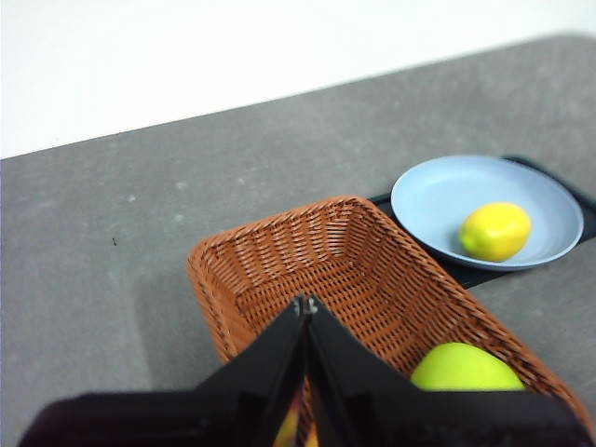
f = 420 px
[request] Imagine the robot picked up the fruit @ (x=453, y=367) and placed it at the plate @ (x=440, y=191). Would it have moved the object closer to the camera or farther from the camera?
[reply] Farther.
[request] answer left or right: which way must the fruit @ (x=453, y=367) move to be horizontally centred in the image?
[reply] Left.
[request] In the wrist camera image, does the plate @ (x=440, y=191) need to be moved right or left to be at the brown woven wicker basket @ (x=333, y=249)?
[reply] Left.
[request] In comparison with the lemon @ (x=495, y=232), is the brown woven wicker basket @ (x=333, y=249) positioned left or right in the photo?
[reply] Left.
